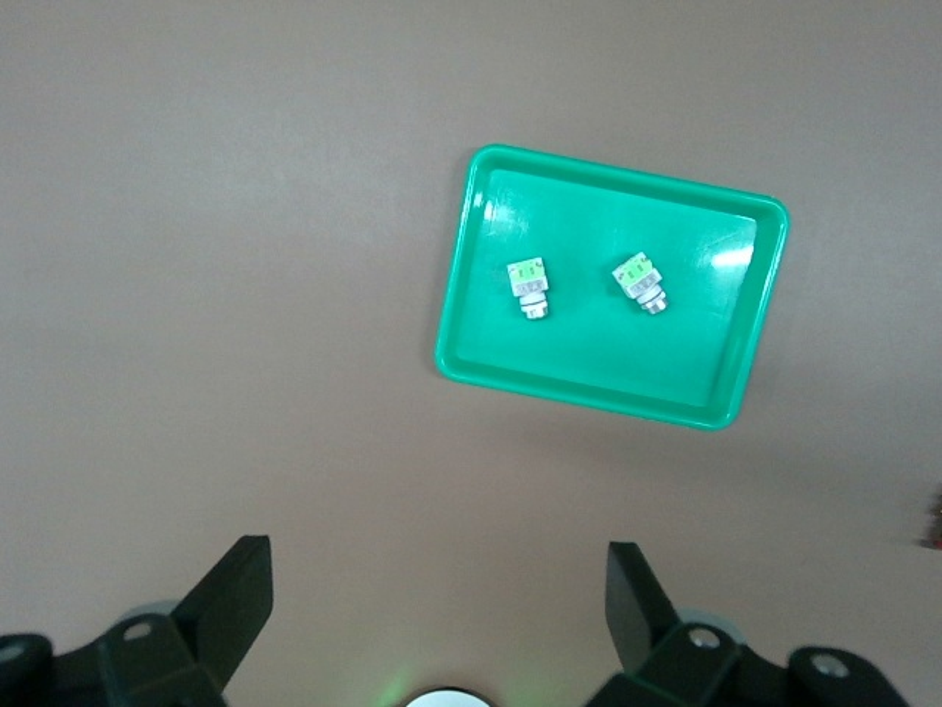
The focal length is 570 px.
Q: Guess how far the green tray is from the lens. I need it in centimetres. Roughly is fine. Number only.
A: 64
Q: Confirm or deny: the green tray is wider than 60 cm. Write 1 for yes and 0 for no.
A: 0
